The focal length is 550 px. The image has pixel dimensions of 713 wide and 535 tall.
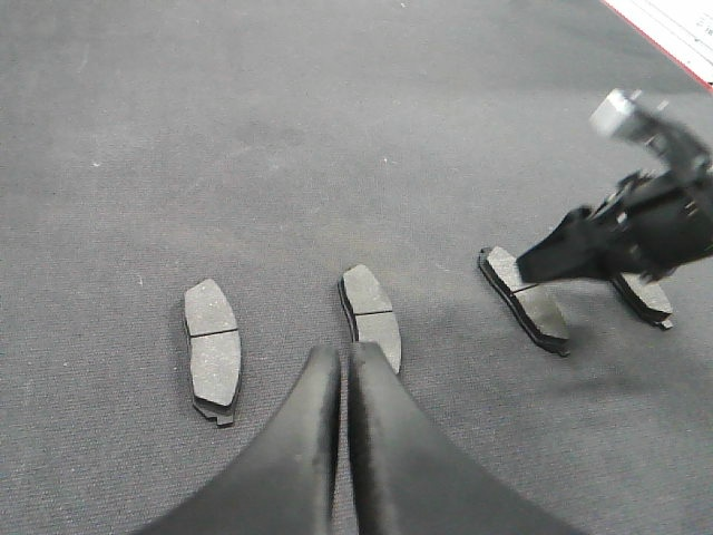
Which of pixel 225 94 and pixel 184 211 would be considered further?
pixel 225 94

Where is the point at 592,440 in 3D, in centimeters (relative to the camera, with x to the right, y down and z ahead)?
(17.6, 14.0, 39.2)

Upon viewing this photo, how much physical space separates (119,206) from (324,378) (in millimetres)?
399

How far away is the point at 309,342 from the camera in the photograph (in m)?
0.400

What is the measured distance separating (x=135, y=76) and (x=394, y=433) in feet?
1.957

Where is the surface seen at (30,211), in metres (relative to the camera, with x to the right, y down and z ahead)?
(-0.245, -0.025, 0.435)

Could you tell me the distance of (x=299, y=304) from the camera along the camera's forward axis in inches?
16.61

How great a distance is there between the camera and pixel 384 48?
2.484ft

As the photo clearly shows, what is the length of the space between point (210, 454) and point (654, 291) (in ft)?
1.310

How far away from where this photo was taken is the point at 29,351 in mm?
354

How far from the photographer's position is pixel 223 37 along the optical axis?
0.690m

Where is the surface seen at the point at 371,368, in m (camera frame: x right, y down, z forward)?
(0.006, 0.024, 0.106)

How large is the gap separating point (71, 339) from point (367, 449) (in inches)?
13.37

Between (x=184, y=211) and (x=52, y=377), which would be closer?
(x=52, y=377)

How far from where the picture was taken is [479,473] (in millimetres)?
75

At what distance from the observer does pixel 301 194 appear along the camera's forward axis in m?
0.512

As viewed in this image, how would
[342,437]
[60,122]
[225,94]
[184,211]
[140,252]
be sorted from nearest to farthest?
[342,437]
[140,252]
[184,211]
[60,122]
[225,94]

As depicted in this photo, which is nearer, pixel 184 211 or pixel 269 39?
pixel 184 211

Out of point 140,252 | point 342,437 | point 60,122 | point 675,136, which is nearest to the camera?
point 342,437

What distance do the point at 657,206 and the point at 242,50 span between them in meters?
0.506

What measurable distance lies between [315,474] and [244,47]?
67.8 centimetres

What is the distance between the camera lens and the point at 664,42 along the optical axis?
977 millimetres

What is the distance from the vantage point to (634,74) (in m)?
0.861
